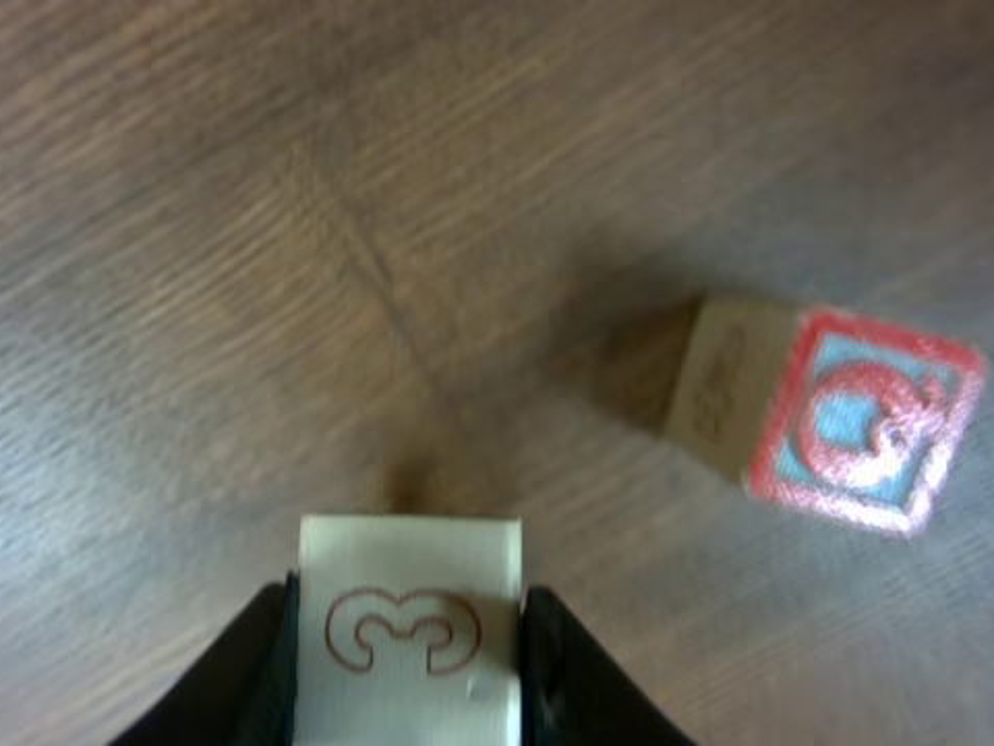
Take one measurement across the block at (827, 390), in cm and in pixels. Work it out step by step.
Real size ≈ 2.9 cm
Edge pixels: (796, 508), (849, 312)
Size in the image = √((849 - 796)² + (508 - 312)²) = 203 px
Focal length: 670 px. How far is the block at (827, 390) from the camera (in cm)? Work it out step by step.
Distance = focal length × real size / size in the image = 670 × 2.9 / 203 = 9.6 cm
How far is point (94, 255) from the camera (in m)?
0.119
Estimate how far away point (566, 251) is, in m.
0.122
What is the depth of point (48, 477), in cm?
12.5
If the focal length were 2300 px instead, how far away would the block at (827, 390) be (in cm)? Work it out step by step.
Distance = focal length × real size / size in the image = 2300 × 2.9 / 203 = 32.9 cm
